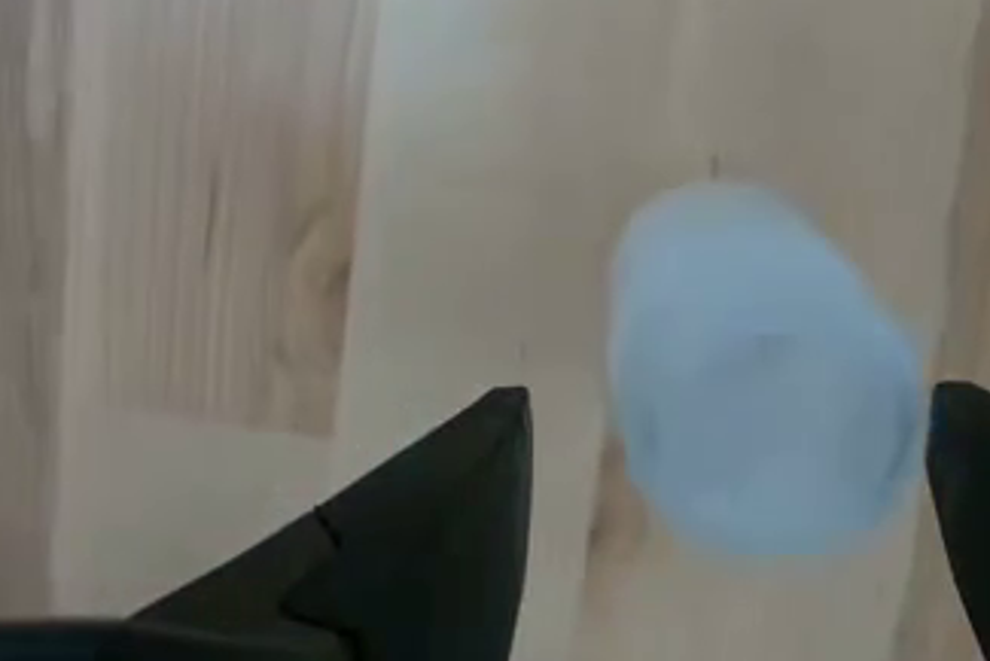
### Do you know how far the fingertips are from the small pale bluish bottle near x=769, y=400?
Around 13 mm.

